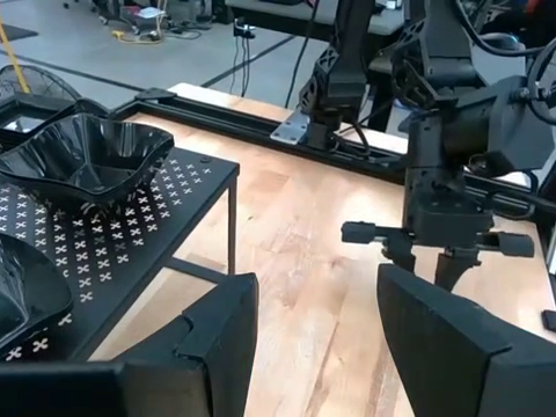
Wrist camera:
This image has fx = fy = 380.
**From where this photo was taken, how far away is point column 202, row 75? Round it. Say it as you would aloud.**
Three hundred twenty-seven centimetres.

**Which one is closer to the lens, point column 43, row 218 or point column 295, row 188, in this image?**
Point column 43, row 218.

**Point column 146, row 38 is how far from the camera? Round it. Say it as you would aloud.**
Three hundred ninety-seven centimetres.

**What depth would a depth sensor at the camera report for point column 409, row 194? Round it. Say it as you would aloud.**
Thirty-seven centimetres.

